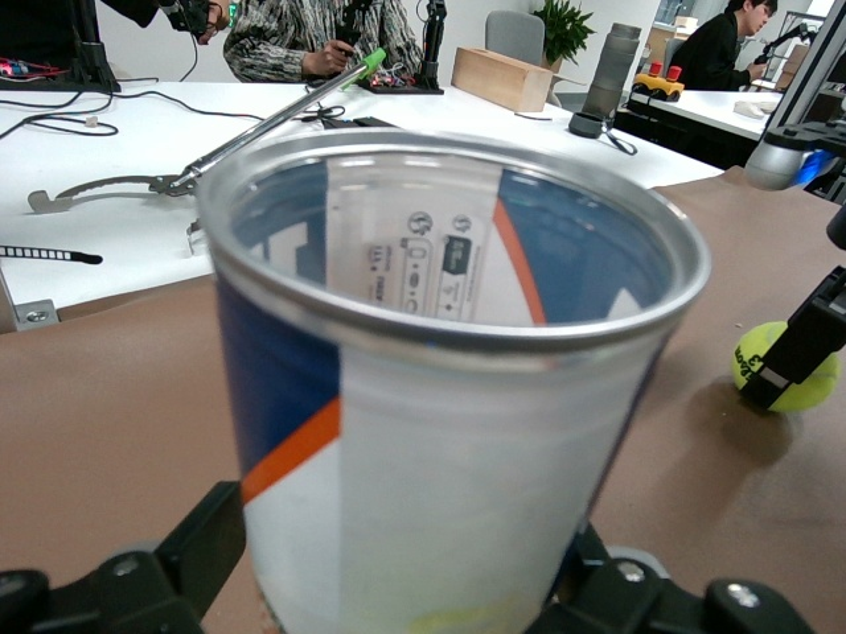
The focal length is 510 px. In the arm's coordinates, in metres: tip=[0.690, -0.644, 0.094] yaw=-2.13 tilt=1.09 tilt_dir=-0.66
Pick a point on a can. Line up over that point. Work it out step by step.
Can: pixel (436, 398)
Where the gripper would land: below the picture
Offset right in the picture ≈ -0.004 m
Offset up in the picture ≈ -0.046 m (measured in the arm's xy plane; from this camera angle, the point appears above the landing spot)
Picture right, in the arm's axes = (cos(yaw), sin(yaw)) = (cos(-2.13), sin(-2.13)) = (-0.531, -0.848)
Picture up, in the arm's axes = (-sin(yaw), cos(yaw)) = (0.848, -0.531)
Move = offset right × picture right + offset up × picture up = -0.004 × (-0.531, -0.848) + (-0.046) × (0.848, -0.531) = (-0.037, 0.028) m
Target = tip + move = (0.690, -0.644) + (-0.037, 0.028) = (0.653, -0.616) m
Distance to move = √((-0.037)² + 0.028²) = 0.046 m
Already lined up (within 0.02 m)? 0.046 ≥ 0.02, so no
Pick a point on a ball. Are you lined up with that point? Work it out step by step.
Ball: pixel (814, 385)
Where the gripper would land: below the picture
Offset right in the picture ≈ 0.293 m
Offset up in the picture ≈ 0.168 m
Picture right, in the arm's axes = (cos(yaw), sin(yaw)) = (cos(-2.13), sin(-2.13)) = (-0.531, -0.848)
Picture up, in the arm's axes = (-sin(yaw), cos(yaw)) = (0.848, -0.531)
Move = offset right × picture right + offset up × picture up = 0.293 × (-0.531, -0.848) + 0.168 × (0.848, -0.531) = (-0.013, -0.338) m
Target = tip + move = (0.690, -0.644) + (-0.013, -0.338) = (0.677, -0.982) m
Distance to move = √((-0.013)² + (-0.338)²) = 0.338 m
Lined up (within 0.02 m)? 0.338 ≥ 0.02, so no
